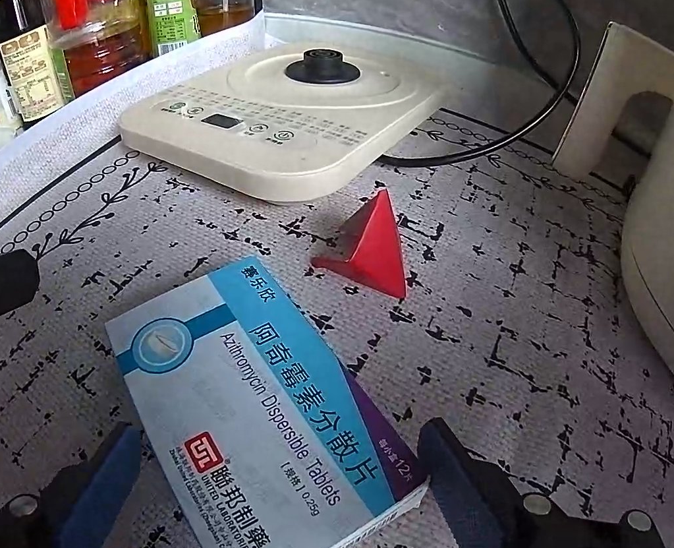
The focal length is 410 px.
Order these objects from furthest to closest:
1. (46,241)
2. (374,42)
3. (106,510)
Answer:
(374,42)
(46,241)
(106,510)

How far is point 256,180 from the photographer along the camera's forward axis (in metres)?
0.187

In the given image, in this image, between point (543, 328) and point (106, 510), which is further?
point (543, 328)

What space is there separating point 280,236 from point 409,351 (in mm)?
85

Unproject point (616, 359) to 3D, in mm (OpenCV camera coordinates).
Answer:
(139, 37, 161)

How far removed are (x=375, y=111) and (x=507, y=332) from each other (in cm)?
15.5

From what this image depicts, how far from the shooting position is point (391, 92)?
0.266 m

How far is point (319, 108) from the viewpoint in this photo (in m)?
0.240

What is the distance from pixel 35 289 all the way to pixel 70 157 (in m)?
0.186

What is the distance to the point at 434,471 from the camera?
3.83 inches

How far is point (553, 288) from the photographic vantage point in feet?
0.615

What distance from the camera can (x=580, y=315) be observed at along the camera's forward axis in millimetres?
176

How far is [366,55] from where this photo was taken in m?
0.330

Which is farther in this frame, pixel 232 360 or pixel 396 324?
pixel 396 324

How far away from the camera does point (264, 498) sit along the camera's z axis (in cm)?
9.3

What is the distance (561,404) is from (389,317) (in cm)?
8.3

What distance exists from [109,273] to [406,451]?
155mm

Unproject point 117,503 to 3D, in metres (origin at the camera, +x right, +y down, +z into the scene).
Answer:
(-0.052, 0.056, 0.076)

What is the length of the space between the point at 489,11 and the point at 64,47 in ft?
1.147

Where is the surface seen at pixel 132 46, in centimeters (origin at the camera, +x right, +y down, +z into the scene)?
(-16.4, -20.0, 27.3)

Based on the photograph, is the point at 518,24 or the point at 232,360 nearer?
the point at 232,360

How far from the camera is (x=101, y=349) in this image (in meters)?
0.145

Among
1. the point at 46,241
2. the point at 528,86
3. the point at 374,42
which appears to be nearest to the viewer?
the point at 46,241
